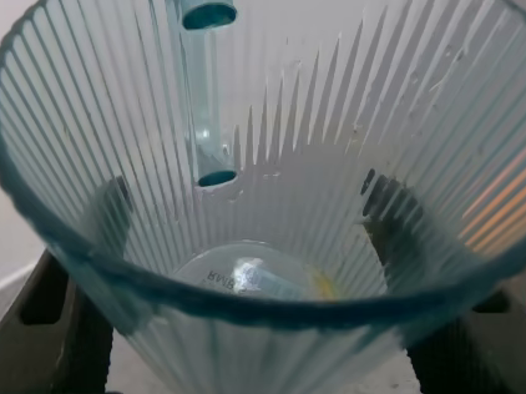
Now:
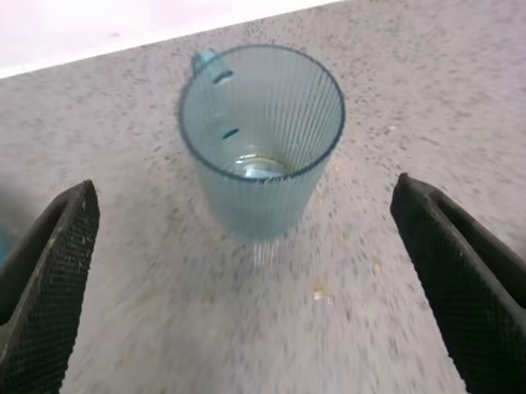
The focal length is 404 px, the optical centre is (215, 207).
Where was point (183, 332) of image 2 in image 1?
out of view
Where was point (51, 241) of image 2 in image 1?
on the gripper
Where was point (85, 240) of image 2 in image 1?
on the gripper
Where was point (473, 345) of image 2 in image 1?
on the gripper
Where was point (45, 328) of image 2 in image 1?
on the gripper
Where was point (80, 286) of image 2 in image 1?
on the gripper
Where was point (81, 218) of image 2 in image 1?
on the gripper
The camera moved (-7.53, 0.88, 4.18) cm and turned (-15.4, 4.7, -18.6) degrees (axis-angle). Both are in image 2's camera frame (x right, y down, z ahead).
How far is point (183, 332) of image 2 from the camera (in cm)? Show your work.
Same point in image 1: out of view, so can't triangulate
Estimated depth ≈ 27.1 cm
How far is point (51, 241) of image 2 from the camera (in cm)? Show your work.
Same point in image 1: it moves with the camera, so can't triangulate
Estimated depth ≈ 9.2 cm
